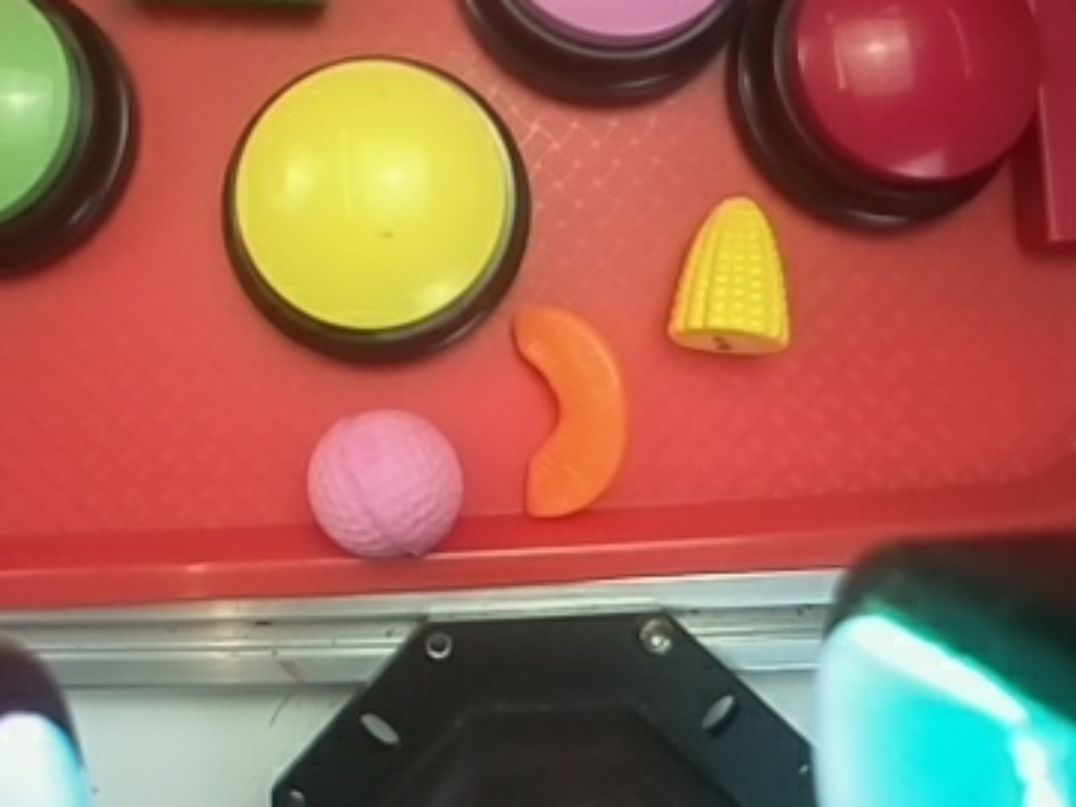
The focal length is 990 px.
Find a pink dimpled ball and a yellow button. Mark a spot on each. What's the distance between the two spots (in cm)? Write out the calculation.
Pink dimpled ball: pixel (384, 485), depth ≈ 25.8 cm
Yellow button: pixel (372, 195), depth ≈ 26.1 cm
Difference across the image ≈ 7.6 cm
Depth difference = 26.1 − 25.8 = 0.3 cm
Distance = √(difference across the image² + depth difference²) = √(7.6² + 0.3²) = 7.6 cm
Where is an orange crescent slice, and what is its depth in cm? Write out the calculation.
Position in the image: (575, 410)
Opposite edges: (565, 312), (579, 512)
Apparent size = √((579 − 565)² + (512 − 312)²) = 200 px
Physical size ≈ 5.6 cm
Depth = focal length × physical size / apparent size = 990 × 5.6 / 200 = 27.7 cm
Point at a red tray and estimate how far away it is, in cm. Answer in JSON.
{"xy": [153, 485], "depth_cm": 28.8}
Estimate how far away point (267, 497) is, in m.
0.288
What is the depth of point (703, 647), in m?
0.271
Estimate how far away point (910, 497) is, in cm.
28.7
